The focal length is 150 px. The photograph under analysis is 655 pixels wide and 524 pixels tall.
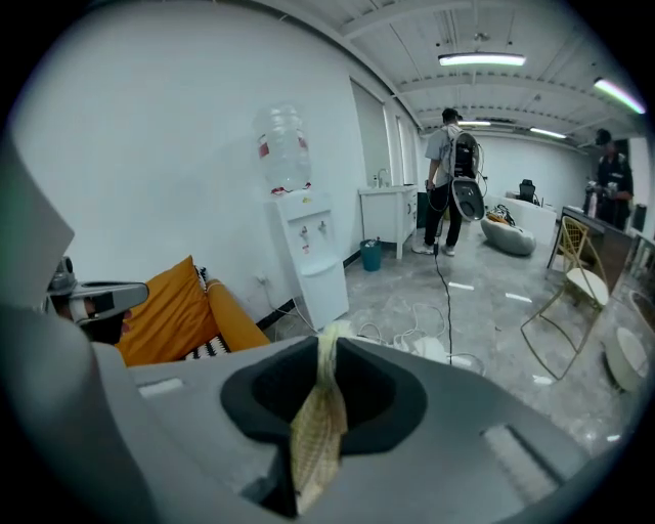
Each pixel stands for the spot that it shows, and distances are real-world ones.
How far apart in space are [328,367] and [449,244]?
215.1 cm

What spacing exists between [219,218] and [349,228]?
1.25 meters

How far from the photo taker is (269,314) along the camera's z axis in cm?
107.1

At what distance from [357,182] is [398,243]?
2.716ft

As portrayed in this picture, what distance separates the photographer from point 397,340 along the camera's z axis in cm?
81.6

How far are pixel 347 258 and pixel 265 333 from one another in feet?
3.67

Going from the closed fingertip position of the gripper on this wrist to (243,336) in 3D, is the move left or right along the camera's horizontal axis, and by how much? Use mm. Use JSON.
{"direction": "left", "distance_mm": 228}

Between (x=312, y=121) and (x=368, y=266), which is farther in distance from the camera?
(x=368, y=266)

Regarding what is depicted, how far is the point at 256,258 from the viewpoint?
3.064ft

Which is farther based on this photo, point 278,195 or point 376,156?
point 376,156

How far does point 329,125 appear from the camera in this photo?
115.0 cm

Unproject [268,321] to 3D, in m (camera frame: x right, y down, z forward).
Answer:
(-0.452, 0.458, 1.075)

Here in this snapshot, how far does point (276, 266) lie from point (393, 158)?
322.2 centimetres

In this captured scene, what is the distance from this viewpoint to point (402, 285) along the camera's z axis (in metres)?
1.29

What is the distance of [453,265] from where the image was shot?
140.3cm

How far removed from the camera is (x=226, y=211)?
74.5cm

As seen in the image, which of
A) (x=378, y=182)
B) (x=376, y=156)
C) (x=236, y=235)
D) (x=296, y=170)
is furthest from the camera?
(x=376, y=156)

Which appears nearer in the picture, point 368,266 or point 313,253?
point 313,253

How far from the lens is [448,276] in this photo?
125.9 cm

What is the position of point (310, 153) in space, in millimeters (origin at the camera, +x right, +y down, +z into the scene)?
(-144, -855, 1072)

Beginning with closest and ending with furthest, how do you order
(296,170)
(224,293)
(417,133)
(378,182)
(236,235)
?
(224,293) < (296,170) < (236,235) < (378,182) < (417,133)

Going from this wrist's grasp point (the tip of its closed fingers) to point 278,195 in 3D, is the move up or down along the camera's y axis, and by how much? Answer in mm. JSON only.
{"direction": "up", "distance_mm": 385}

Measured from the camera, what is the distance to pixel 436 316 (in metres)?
0.91

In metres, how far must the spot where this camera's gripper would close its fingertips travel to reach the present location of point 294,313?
1.17

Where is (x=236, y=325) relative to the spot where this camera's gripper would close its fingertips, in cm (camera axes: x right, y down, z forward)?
(-26.7, 14.1, 29.6)

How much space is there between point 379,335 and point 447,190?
162.3cm

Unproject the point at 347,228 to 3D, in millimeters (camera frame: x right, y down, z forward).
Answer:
(199, -344, 1618)
